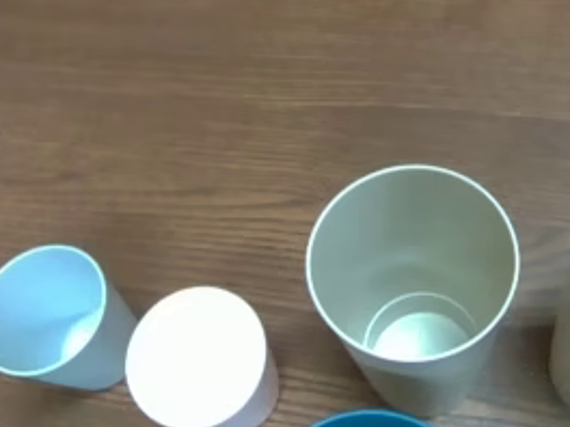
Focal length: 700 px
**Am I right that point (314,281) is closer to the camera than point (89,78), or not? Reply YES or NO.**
YES

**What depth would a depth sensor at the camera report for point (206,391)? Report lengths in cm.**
37.2 cm

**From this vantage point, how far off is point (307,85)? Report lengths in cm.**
55.5 cm

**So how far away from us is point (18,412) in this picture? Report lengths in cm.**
48.2 cm

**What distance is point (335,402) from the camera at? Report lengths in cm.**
43.8 cm

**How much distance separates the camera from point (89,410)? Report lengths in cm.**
47.1 cm

